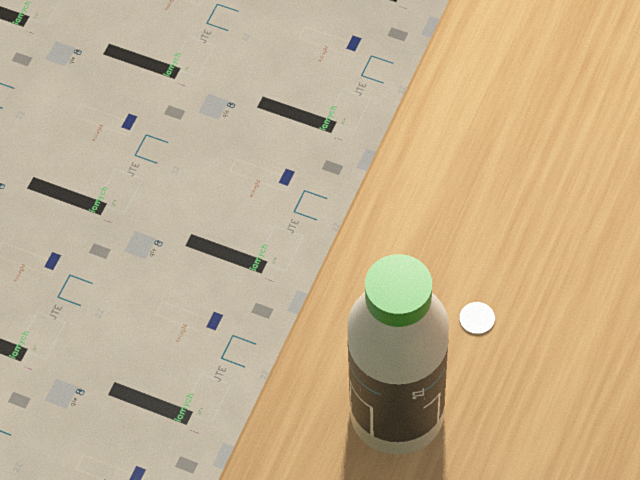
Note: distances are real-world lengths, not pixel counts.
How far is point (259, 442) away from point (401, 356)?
0.124 meters

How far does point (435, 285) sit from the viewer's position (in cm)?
111.0

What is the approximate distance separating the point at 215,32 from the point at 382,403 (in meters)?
1.065

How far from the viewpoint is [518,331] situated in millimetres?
1096

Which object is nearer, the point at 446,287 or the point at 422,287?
the point at 422,287

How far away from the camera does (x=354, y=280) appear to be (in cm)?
111.3

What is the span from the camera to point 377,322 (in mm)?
969

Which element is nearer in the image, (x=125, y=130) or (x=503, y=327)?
(x=503, y=327)

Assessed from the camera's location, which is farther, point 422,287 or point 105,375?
point 105,375

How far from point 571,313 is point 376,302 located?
0.179m

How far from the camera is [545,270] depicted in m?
1.113

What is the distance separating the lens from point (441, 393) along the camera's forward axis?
3.386 feet

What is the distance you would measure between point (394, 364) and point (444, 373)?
46 mm

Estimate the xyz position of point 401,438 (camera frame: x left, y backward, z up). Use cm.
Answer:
(-4.0, -104.7, -9.7)

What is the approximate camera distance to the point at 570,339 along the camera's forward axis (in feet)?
3.586

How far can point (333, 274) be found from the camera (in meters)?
1.115

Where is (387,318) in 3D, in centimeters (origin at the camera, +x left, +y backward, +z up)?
(-3.0, -95.7, -3.5)
